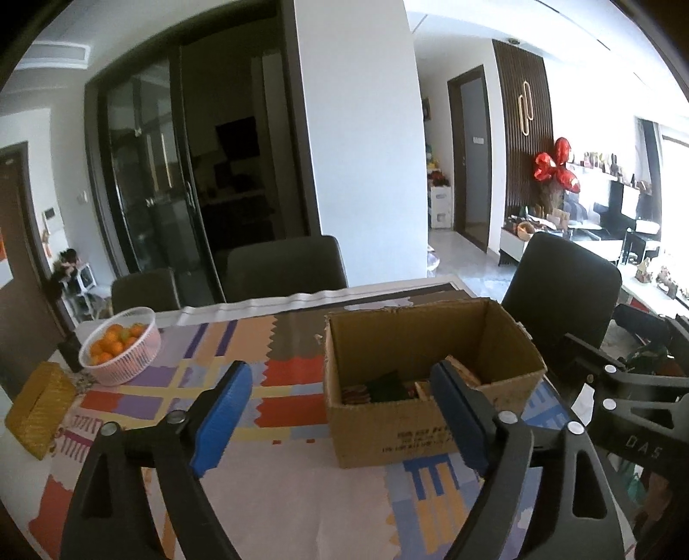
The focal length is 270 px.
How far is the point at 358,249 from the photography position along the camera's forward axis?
4.776ft

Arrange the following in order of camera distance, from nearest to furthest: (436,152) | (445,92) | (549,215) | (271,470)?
(271,470) → (549,215) → (445,92) → (436,152)

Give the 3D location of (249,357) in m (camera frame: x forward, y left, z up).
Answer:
(0.502, 0.186, -0.130)

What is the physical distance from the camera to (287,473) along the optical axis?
0.936ft

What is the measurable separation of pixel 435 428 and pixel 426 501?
0.355 ft

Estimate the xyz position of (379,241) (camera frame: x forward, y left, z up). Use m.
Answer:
(1.441, -0.213, 0.286)

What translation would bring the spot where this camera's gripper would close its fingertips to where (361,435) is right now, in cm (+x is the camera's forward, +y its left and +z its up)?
(10.6, -2.0, -10.7)

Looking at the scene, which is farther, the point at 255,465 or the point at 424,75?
the point at 424,75

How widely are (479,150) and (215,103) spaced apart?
9.713 feet

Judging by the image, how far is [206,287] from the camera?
1661 millimetres

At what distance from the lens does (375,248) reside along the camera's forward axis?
4.783 ft

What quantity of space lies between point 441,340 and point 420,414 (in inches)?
6.38

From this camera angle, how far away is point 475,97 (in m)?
2.205

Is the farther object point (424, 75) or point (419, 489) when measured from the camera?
point (424, 75)

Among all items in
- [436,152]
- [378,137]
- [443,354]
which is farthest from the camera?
[436,152]

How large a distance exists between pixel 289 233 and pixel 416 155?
88.0 cm

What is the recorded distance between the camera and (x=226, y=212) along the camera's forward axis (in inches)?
62.69

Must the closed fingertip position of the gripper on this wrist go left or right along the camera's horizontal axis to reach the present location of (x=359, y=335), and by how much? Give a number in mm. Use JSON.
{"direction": "right", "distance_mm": 24}

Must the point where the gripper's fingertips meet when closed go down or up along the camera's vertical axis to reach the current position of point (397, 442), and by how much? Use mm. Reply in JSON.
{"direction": "down", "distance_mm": 126}

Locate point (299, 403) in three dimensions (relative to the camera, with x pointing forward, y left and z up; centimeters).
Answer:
(39.3, 6.6, -17.7)

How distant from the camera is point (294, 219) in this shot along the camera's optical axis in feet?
4.970

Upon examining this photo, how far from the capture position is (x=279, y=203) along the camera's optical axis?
1.511 m

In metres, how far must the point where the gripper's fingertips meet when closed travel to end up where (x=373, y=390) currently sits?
0.277

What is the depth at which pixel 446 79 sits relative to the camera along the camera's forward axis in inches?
93.98

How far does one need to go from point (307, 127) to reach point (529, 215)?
6.969 ft

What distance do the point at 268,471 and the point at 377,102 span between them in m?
1.457
